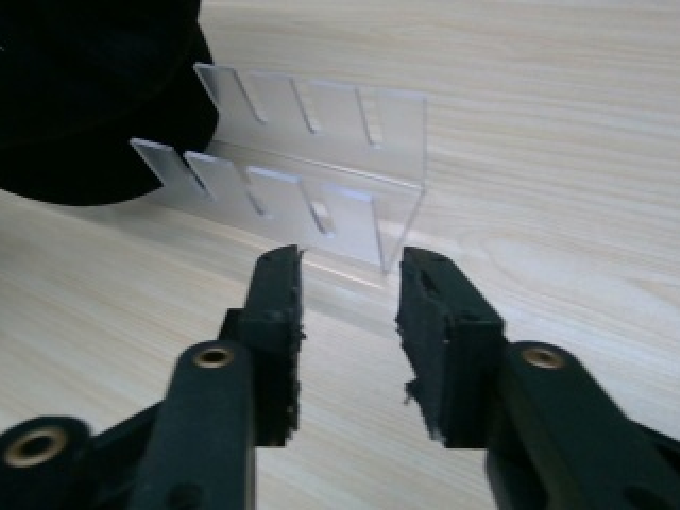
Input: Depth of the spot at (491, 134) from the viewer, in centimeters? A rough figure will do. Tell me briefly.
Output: The camera is separated from the spot at (491, 134) by 29 cm.
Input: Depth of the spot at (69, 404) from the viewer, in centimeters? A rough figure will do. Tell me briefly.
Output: The camera is separated from the spot at (69, 404) by 24 cm.
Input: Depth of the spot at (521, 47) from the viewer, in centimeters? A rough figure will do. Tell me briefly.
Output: The camera is separated from the spot at (521, 47) by 33 cm.
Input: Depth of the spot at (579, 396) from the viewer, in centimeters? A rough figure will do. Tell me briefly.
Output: The camera is separated from the spot at (579, 396) by 6 cm.
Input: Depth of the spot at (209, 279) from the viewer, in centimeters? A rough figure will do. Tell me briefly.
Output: The camera is separated from the spot at (209, 279) by 27 cm.
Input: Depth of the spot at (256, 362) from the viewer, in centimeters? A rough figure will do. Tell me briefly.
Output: The camera is separated from the spot at (256, 362) by 8 cm.
